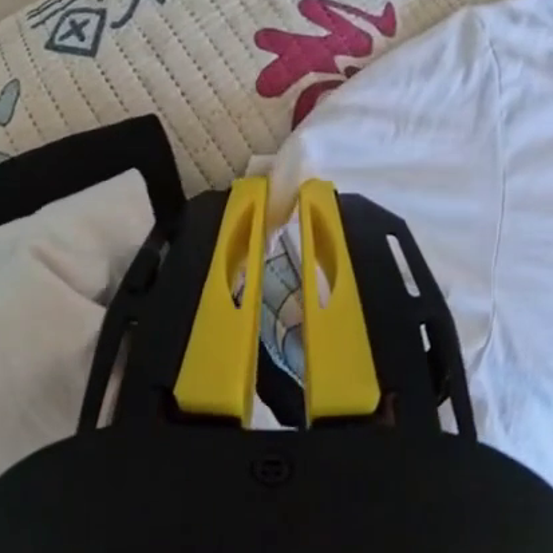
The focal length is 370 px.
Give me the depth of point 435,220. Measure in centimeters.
The depth is 22.0 centimeters.
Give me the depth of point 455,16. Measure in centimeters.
The depth is 20.0 centimeters.
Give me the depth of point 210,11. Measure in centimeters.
The depth is 16.3 centimeters.
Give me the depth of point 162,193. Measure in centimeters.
The depth is 13.8 centimeters.
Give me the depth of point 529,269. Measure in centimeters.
The depth is 24.6 centimeters.
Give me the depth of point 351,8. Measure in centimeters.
The depth is 18.5 centimeters.
